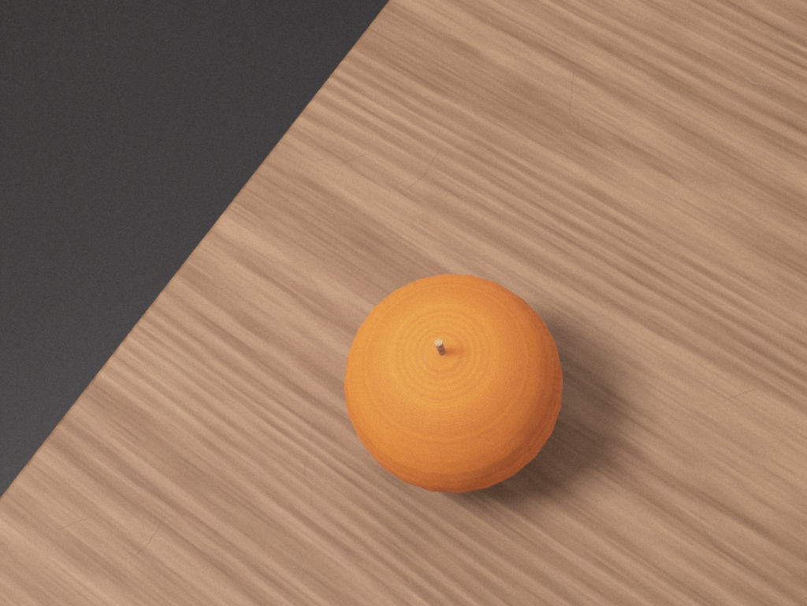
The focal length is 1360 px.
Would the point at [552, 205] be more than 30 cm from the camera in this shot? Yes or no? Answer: yes
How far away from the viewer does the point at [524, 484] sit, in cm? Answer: 50.4 cm
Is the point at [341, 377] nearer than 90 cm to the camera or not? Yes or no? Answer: yes
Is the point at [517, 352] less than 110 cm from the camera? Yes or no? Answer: yes
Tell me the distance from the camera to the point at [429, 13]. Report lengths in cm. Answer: 57.9 cm
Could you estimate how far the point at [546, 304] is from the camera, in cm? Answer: 52.7 cm
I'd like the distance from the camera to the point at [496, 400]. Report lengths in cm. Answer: 44.8 cm
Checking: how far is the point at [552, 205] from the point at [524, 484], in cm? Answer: 11.3 cm
